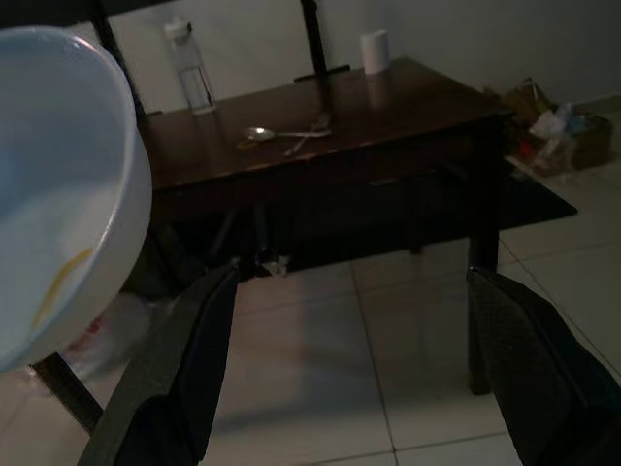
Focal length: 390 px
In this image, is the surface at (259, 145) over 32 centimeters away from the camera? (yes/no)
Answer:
Yes.
